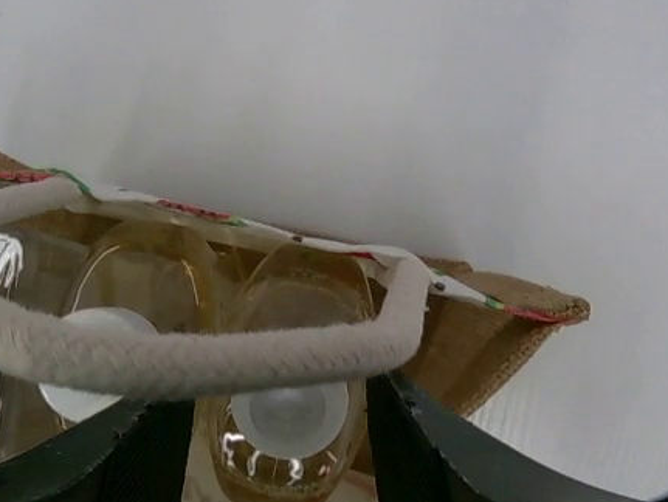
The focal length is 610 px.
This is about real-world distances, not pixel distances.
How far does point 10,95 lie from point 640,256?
1.199 ft

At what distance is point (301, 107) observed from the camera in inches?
13.55

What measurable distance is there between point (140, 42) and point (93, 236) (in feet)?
0.641

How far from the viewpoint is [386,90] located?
347 mm

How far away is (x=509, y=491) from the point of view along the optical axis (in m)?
0.072

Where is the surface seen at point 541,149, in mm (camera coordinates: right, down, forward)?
(115, -56, 347)

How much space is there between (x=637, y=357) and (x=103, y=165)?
31.4 cm

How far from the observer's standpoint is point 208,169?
1.112 feet

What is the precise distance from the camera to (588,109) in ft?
1.150

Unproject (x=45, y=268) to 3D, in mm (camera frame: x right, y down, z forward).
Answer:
(-87, 5, 177)

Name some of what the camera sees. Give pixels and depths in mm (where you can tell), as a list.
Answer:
- end amber bottle (293, 301): 181 mm
- white rope handle (155, 355)

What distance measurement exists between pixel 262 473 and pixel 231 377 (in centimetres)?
9.9

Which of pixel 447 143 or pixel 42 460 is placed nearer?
pixel 42 460

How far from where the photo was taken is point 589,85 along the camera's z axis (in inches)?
13.85

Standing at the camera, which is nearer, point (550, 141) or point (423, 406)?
point (423, 406)

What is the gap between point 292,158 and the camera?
34.1 centimetres

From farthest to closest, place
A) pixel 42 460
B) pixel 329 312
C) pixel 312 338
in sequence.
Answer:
pixel 329 312, pixel 312 338, pixel 42 460

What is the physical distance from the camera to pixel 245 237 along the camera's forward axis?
18.7 centimetres
